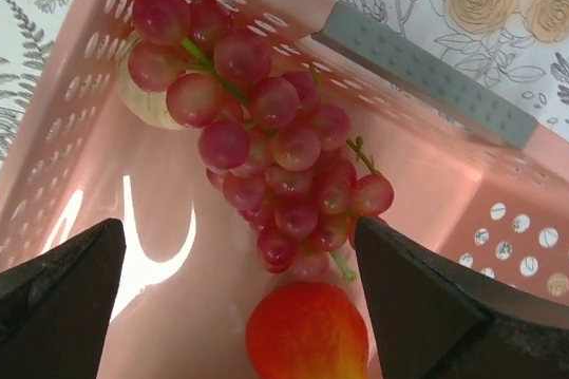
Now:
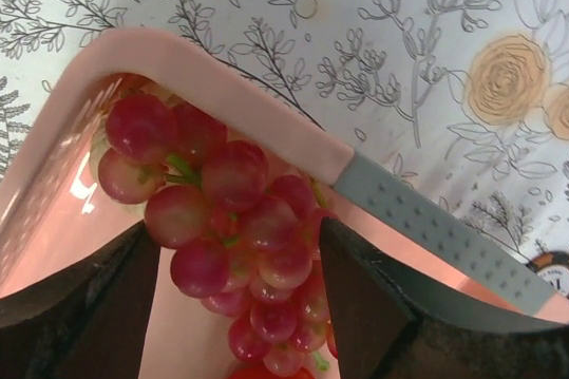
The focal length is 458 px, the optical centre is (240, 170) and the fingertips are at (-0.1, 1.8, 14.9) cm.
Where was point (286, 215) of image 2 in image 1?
[291, 92]
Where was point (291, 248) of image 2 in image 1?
[301, 128]
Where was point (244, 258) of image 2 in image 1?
[260, 145]
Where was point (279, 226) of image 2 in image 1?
[284, 99]
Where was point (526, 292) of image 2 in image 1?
[510, 124]
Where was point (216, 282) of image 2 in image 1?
[239, 155]
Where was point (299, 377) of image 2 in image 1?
[329, 287]
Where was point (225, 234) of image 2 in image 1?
[240, 119]
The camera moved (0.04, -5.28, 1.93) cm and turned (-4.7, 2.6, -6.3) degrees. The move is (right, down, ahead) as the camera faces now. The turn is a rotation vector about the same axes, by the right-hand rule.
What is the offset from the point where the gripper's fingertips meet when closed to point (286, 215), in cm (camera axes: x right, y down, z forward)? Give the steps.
In image 1: (291, 92)
Lens distortion: small
Without the rotation = (291, 92) rotated by (4.7, -2.6, 6.3) degrees = (281, 58)
Parallax in y = 58 − 215 = -157 px
Pixels from centre = 58 − 170 = -112 px
Depth = (focal length × move down − pixels from centre × move ahead) ÷ parallax = (458 × (-5.28) − (-112) × 1.93) ÷ (-157) = (-2418.24 − (-216.16)) ÷ (-157) = -2202.08 ÷ (-157) = 14.0 cm
Right of the camera = (x − centre x) × depth ÷ focal length = (286 − 240) × 14.0 ÷ 458 = 1.4 cm
Down from the camera = (y − centre y) × depth ÷ focal length = (215 − 170) × 14.0 ÷ 458 = 1.4 cm
Offset = (right, down, depth) − fingertips = (1.4, 1.4, 14.0) − (-0.1, 1.8, 14.9) = (1.5, -0.4, -0.9) cm
Is that point where the fingertips would close? yes
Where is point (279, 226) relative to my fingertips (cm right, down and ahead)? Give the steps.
In image 1: (284, 99)
Lens distortion: small
Without the rotation = (284, 99) rotated by (4.7, -2.6, 6.3) degrees = (273, 65)
Parallax in y = 65 − 226 = -161 px
Pixels from centre = 65 − 170 = -105 px
Depth = (focal length × move down − pixels from centre × move ahead) ÷ parallax = (458 × (-5.28) − (-105) × 1.93) ÷ (-161) = (-2418.24 − (-202.65)) ÷ (-161) = -2215.59 ÷ (-161) = 13.8 cm
Right of the camera = (x − centre x) × depth ÷ focal length = (279 − 240) × 13.8 ÷ 458 = 1.2 cm
Down from the camera = (y − centre y) × depth ÷ focal length = (226 − 170) × 13.8 ÷ 458 = 1.7 cm
Offset = (right, down, depth) − fingertips = (1.2, 1.7, 13.8) − (-0.1, 1.8, 14.9) = (1.3, -0.1, -1.1) cm
Is that point where the fingertips would close? yes
